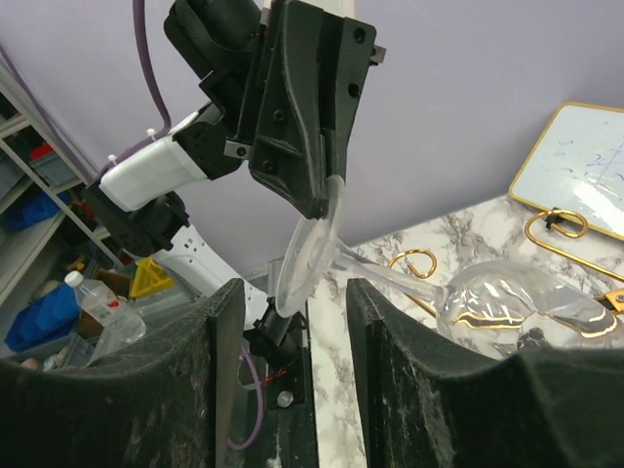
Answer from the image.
Estimate the camera's range to the spot at (295, 67). Round it.
Answer: 20cm
Which is nearer in depth, the spot at (248, 359) or the spot at (13, 136)?
Answer: The spot at (248, 359)
Is the spot at (501, 116) farther from the camera than the spot at (156, 274), or is it the other way around?
Answer: The spot at (156, 274)
does the spot at (168, 137) sit further than 68cm away from the lens
Reply YES or NO.
Answer: NO
Camera distance of the spot at (62, 96)? Round it.
Answer: 67cm
